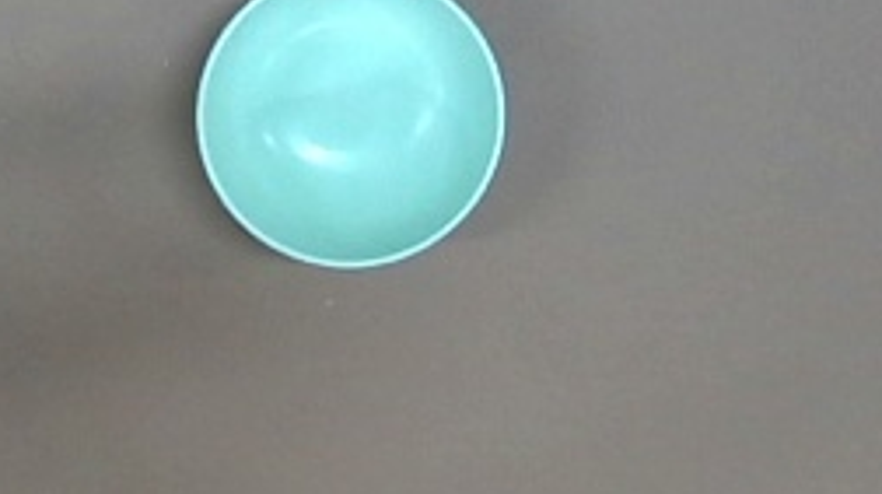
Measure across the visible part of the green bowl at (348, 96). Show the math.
Actual span ~ 13.9 cm
Edges: (197, 117), (505, 117)
Span in pixels = 505 - 197 = 308 px
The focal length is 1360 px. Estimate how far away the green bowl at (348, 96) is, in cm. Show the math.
Distance from the camera = focal length * actual span / span in pixels = 1360 * 13.9 / 308 = 61.4 cm
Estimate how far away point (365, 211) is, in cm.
63.4
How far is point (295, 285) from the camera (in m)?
0.654
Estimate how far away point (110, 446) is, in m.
0.666
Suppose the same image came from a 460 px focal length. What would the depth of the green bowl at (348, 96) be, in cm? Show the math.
Distance from the camera = focal length * actual span / span in pixels = 460 * 13.9 / 308 = 20.8 cm
